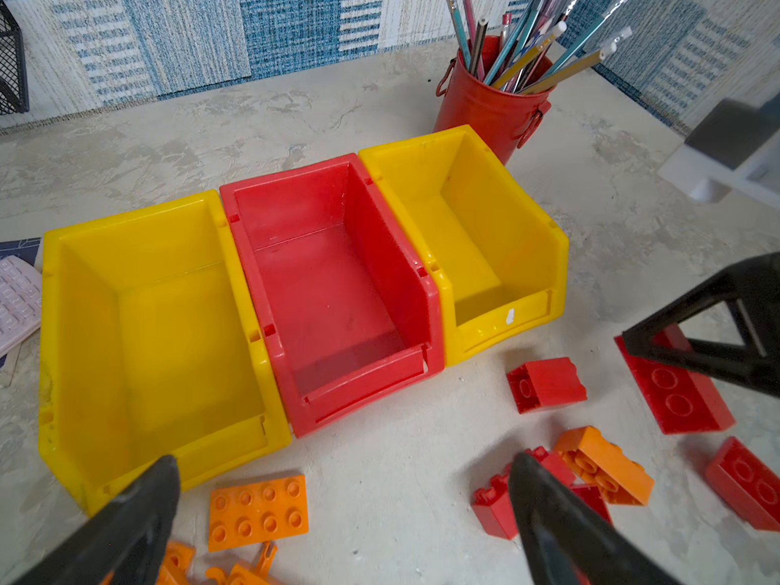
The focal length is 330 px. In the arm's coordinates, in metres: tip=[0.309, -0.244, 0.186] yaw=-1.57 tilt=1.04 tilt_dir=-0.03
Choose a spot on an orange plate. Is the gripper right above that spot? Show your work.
Orange plate: pixel (260, 512)
Spot straight below the gripper: (325, 491)
Gap right in the picture: about -0.043 m
Gap up in the picture: about -0.011 m
Picture right, in the arm's axes = (cos(yaw), sin(yaw)) = (cos(-1.57), sin(-1.57)) = (0.001, -1.000)
Picture up, in the arm's axes = (-sin(yaw), cos(yaw)) = (1.000, 0.001)
Move = gap right * picture right + gap up * picture up = -0.043 * (0.001, -1.000) + (-0.011) * (1.000, 0.001) = (-0.011, 0.043) m
Goal = tip + move = (0.309, -0.244) + (-0.011, 0.043) = (0.298, -0.201) m
Length of the move = sqrt((-0.011)^2 + 0.043^2) = 0.044 m
Lined up (within 0.02 m)? 0.044 >= 0.02, so no
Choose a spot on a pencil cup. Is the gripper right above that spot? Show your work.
Pencil cup: pixel (506, 116)
Spot straight below the gripper: (325, 491)
Gap right in the picture: about 0.160 m
Gap up in the picture: about 0.278 m
Picture right, in the arm's axes = (cos(yaw), sin(yaw)) = (cos(-1.57), sin(-1.57)) = (0.001, -1.000)
Picture up, in the arm's axes = (-sin(yaw), cos(yaw)) = (1.000, 0.001)
Move = gap right * picture right + gap up * picture up = 0.160 * (0.001, -1.000) + 0.278 * (1.000, 0.001) = (0.278, -0.160) m
Goal = tip + move = (0.309, -0.244) + (0.278, -0.160) = (0.587, -0.404) m
Length of the move = sqrt(0.278^2 + (-0.160)^2) = 0.321 m
Lined up (within 0.02 m)? 0.321 >= 0.02, so no
